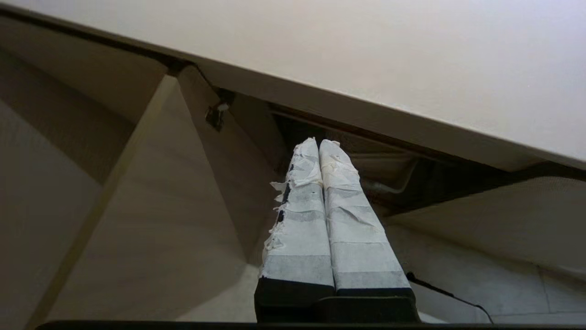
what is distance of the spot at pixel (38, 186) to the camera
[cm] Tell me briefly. The z-distance from the camera to the spot at pixel (38, 186) is 70.7 centimetres.
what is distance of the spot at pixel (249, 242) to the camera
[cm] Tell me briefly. The z-distance from the camera to the spot at pixel (249, 242) is 104.3 centimetres.
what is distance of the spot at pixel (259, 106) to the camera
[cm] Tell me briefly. The z-distance from the camera to the spot at pixel (259, 106) is 63.5 centimetres.
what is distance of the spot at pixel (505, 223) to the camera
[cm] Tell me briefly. The z-distance from the camera to the spot at pixel (505, 223) is 56.1 centimetres.
